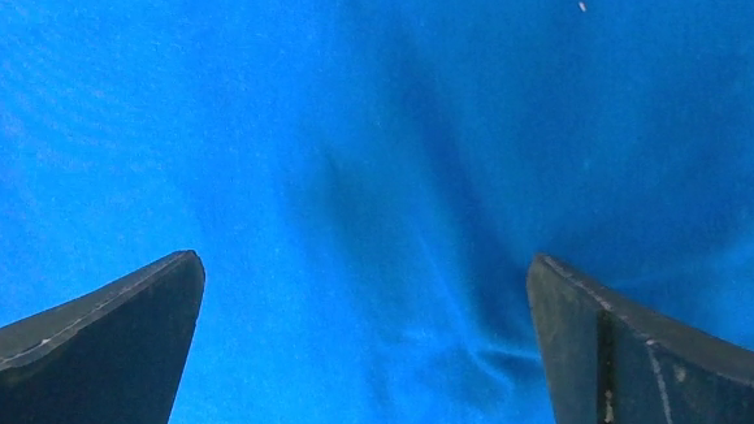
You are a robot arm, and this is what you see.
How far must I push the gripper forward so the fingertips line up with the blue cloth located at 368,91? About 4.3 cm, forward only.
